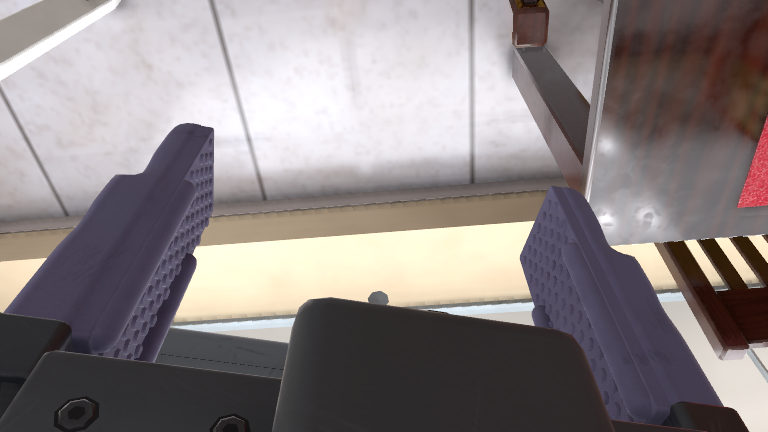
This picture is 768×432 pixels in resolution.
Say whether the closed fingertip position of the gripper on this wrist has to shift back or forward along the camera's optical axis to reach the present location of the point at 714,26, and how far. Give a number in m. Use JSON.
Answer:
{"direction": "forward", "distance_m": 0.565}

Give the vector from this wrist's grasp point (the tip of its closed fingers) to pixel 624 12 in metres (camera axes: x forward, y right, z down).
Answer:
(0.555, 0.320, -0.264)

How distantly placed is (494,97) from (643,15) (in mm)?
875

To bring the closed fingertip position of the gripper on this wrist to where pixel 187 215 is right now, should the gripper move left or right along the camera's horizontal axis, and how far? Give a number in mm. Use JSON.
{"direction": "left", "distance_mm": 47}

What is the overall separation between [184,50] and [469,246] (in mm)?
998

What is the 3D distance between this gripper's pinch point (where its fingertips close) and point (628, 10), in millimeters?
695

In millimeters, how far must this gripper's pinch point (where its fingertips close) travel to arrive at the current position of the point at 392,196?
1584

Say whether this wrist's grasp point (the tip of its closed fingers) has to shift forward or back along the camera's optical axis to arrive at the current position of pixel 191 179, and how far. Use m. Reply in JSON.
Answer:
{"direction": "back", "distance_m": 0.030}

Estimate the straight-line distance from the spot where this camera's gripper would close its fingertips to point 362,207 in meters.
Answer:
1.564

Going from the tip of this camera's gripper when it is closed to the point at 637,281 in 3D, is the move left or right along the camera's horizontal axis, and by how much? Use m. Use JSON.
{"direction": "right", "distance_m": 0.059}

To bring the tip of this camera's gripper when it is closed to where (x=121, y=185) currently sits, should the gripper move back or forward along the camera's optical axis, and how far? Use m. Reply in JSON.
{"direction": "back", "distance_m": 0.043}

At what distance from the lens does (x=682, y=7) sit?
710 mm

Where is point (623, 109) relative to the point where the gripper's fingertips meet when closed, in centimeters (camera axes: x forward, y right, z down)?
(63.5, 35.4, -15.1)

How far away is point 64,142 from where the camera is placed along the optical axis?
168.0 centimetres

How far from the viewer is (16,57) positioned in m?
0.996

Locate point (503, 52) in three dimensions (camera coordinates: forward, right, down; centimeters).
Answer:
(151.0, 33.5, -45.9)

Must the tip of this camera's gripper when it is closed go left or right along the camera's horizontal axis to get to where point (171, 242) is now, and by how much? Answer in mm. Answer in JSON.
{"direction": "left", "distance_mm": 46}

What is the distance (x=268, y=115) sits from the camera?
162.4 cm

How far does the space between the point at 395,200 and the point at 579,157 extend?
803mm

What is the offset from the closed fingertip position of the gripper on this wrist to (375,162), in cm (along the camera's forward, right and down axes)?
(155.7, -2.6, -16.5)
